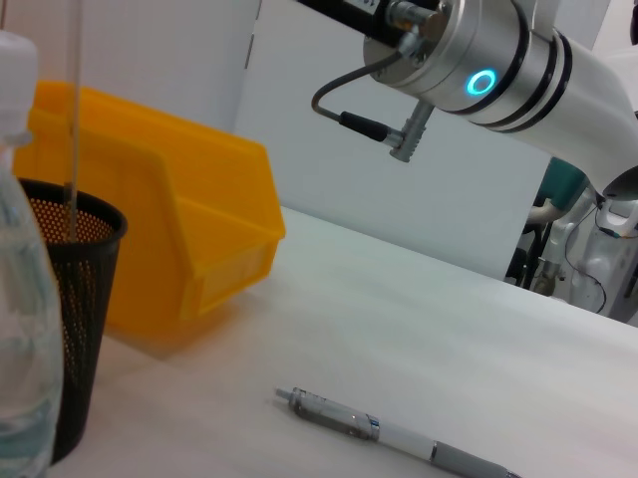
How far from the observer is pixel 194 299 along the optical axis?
1.178 feet

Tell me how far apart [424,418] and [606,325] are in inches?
15.32

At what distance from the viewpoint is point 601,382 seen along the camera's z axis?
51.2 cm

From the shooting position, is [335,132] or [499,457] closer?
[499,457]

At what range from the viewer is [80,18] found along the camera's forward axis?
19.07 inches

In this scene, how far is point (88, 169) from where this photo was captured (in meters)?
0.35

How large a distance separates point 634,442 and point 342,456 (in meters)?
0.23

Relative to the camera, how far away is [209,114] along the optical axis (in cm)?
75.2

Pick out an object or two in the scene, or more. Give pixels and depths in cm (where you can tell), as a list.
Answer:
- holder [69, 299]: 23.7 cm
- clear ruler [71, 129]
- pen [388, 434]: 34.3 cm

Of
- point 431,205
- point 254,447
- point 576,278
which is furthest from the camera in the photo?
point 576,278

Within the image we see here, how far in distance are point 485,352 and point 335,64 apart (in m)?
0.41

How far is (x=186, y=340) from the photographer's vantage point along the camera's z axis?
0.40 metres

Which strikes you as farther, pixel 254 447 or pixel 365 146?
pixel 365 146

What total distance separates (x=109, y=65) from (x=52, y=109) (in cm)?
8.6

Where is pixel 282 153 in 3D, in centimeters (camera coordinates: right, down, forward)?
(-3.9, -11.7, 80.2)

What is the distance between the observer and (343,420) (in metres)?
0.34

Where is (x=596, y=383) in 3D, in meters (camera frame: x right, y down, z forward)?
(0.236, 0.118, 0.509)

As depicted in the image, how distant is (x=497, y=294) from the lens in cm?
67.9
